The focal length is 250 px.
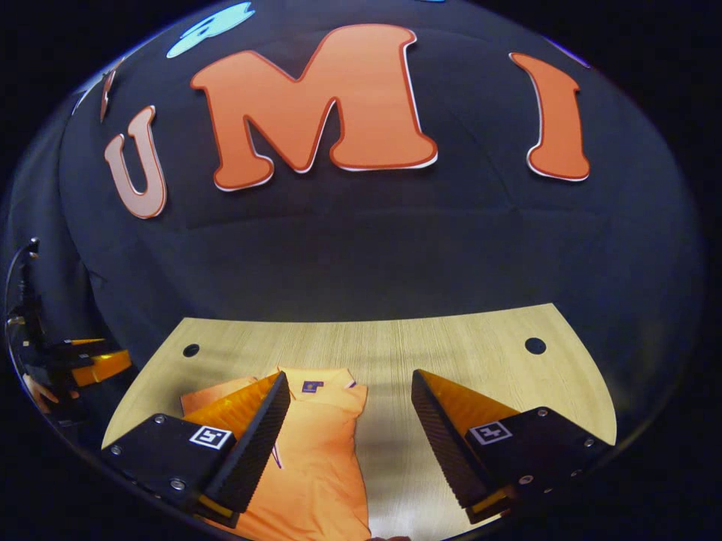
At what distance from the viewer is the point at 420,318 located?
22.70 inches

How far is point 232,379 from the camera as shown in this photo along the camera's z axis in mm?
412

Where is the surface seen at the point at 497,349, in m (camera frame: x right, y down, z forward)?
(0.309, 0.196, 0.450)

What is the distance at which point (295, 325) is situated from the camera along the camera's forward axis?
58.1 centimetres

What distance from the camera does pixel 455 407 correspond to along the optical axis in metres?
0.094

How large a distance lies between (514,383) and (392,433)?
0.261 meters

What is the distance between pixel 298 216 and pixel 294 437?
1.425 ft

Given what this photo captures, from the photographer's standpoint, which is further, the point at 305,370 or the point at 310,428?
the point at 305,370

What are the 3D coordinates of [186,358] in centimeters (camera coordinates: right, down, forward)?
(-43.3, 25.1, 44.9)

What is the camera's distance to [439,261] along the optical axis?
1.447 feet

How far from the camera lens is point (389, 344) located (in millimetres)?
509

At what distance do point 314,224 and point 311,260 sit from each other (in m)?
0.088

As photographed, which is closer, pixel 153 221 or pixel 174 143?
pixel 174 143

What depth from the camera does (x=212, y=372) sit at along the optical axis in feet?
1.388

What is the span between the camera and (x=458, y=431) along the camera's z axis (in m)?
0.073

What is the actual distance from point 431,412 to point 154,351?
31.21 inches

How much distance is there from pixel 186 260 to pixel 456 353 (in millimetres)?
663

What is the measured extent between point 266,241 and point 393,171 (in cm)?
26.6

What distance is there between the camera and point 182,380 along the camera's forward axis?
0.387 metres

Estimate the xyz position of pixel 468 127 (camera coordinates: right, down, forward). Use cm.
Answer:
(16.3, -23.9, 27.0)

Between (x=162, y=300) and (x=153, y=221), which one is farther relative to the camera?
(x=162, y=300)

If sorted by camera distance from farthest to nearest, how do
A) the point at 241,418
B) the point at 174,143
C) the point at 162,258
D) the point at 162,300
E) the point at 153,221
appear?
the point at 162,300 → the point at 162,258 → the point at 153,221 → the point at 174,143 → the point at 241,418

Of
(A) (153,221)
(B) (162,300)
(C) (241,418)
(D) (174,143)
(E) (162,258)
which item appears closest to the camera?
(C) (241,418)
